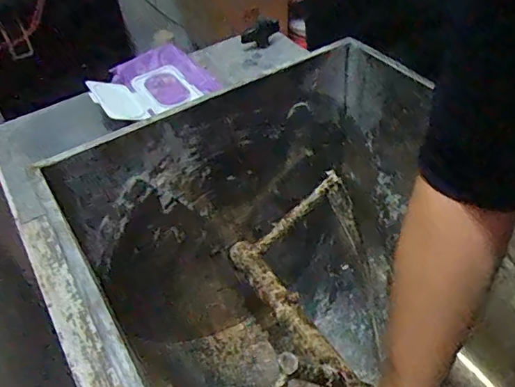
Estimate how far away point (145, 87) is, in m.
0.568
